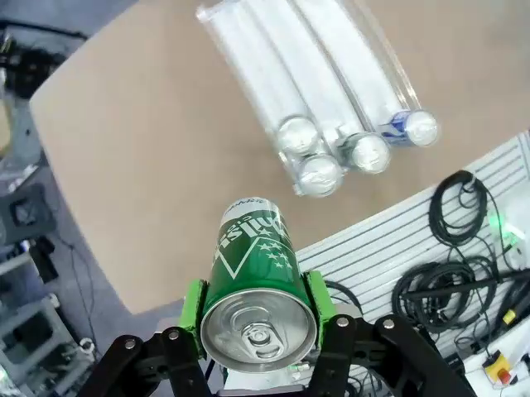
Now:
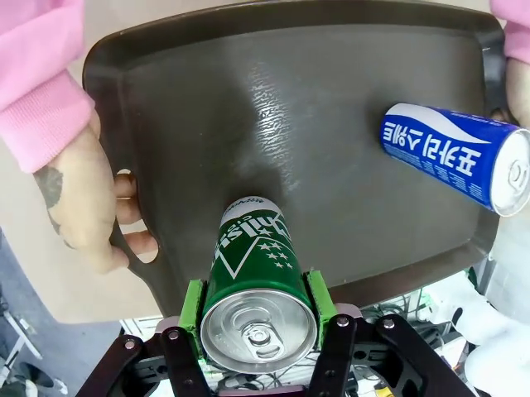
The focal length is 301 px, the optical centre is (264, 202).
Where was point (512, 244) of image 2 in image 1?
out of view
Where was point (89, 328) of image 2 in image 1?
hidden
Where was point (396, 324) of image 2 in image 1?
on the gripper
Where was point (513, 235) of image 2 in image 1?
out of view
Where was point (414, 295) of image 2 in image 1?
[498, 239]
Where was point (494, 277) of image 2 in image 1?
out of view
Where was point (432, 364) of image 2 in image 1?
on the gripper
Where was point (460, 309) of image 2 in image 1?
out of view
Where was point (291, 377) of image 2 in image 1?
hidden
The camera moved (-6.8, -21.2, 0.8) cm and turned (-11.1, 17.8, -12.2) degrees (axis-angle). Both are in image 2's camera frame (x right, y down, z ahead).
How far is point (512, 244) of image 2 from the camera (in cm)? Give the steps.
Match in image 1: out of view, so can't triangulate
Estimated depth ≈ 153.9 cm
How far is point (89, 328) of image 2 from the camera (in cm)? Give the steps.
Match in image 1: hidden, so can't triangulate
Estimated depth ≈ 163.6 cm
